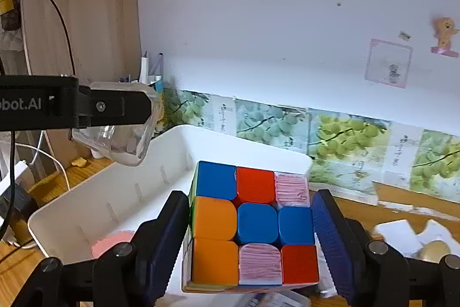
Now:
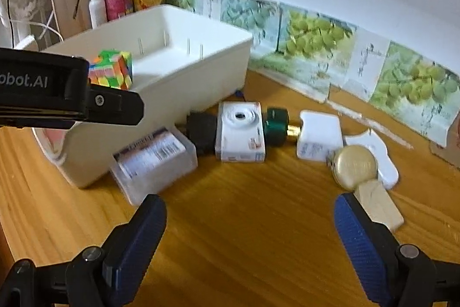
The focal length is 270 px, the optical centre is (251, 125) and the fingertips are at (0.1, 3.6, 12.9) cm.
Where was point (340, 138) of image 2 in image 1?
[416, 239]
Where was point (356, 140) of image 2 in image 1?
[427, 235]
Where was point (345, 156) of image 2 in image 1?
[431, 254]
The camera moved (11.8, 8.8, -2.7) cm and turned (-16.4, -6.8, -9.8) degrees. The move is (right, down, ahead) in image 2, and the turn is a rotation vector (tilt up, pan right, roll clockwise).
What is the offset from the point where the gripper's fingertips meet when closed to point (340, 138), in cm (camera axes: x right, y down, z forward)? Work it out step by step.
In image 1: (416, 239)
Lens distortion: too large to triangulate
Estimated depth: about 30.8 cm
Right of the camera: about 10.6 cm
Down from the camera: about 1.5 cm
From the fingertips = (right, down, depth) - fingertips = (10.6, 1.5, 30.8) - (0.1, 3.6, 12.9) = (10.5, -2.1, 17.9) cm
Between the fingers? no
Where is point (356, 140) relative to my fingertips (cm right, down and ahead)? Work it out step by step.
In image 1: (427, 235)
Lens distortion: too large to triangulate
Estimated depth: about 32.2 cm
Right of the camera: about 13.3 cm
Down from the camera: about 1.8 cm
From the fingertips = (right, down, depth) - fingertips = (13.3, 1.8, 32.2) - (0.1, 3.6, 12.9) = (13.2, -1.8, 19.3) cm
Between the fingers? no
